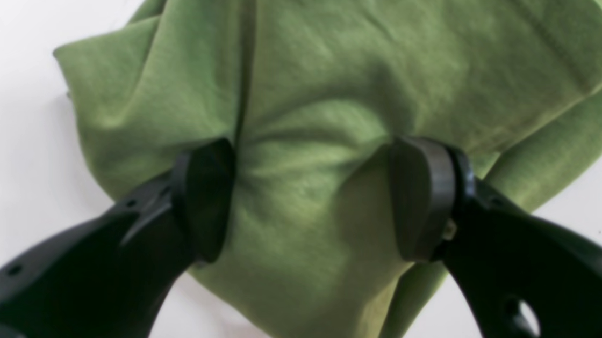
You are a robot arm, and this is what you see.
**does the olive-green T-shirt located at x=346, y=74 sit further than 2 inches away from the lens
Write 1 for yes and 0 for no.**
1

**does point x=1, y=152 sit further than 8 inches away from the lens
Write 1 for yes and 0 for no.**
0

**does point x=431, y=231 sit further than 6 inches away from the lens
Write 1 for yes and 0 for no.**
0

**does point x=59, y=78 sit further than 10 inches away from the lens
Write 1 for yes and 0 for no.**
0

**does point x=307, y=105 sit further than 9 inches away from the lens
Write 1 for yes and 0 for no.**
0

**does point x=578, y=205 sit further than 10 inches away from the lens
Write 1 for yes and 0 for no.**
0

